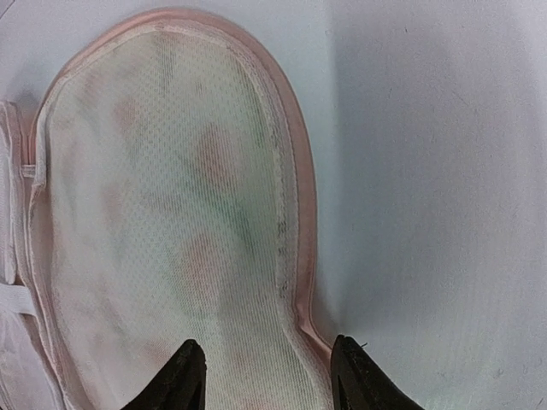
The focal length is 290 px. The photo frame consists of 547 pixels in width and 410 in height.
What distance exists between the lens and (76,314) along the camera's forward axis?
155 millimetres

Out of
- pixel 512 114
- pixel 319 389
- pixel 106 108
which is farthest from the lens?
pixel 106 108

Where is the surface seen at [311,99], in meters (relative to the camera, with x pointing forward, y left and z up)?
(0.103, -0.016, 0.039)

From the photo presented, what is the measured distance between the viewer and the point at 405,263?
9.2cm

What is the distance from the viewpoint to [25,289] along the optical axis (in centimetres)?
15.4

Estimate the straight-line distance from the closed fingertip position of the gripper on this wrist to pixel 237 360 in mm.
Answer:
29

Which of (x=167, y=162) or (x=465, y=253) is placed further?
(x=167, y=162)

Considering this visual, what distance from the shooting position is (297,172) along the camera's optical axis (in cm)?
10.5

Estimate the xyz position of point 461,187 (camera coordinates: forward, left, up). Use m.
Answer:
(0.085, -0.065, 0.006)

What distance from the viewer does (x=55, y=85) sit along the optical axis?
0.166 m

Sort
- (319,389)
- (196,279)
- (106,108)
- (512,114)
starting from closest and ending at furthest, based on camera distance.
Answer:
(512,114) < (319,389) < (196,279) < (106,108)

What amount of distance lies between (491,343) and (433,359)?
23 mm

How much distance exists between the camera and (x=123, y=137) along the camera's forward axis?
0.136 meters

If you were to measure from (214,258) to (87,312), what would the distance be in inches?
4.14

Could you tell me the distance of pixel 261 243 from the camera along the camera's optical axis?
0.110 m

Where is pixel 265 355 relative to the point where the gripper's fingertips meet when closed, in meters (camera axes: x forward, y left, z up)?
(0.016, 0.001, -0.010)

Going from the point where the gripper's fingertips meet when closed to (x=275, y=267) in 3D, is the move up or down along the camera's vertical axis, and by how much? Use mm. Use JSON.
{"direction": "up", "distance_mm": 28}

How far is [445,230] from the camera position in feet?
0.285

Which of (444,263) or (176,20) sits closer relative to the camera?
(444,263)

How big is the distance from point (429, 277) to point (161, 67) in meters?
0.147

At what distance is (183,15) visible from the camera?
0.409ft

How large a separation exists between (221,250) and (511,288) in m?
0.113

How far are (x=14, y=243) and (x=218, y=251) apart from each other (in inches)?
6.25

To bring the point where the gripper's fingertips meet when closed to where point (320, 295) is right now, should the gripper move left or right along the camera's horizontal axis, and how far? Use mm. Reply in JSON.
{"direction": "right", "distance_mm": 18}

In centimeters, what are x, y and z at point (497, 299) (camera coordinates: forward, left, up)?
(7.9, -8.2, -3.3)

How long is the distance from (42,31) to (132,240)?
24.6cm

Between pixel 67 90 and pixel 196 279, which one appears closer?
pixel 196 279
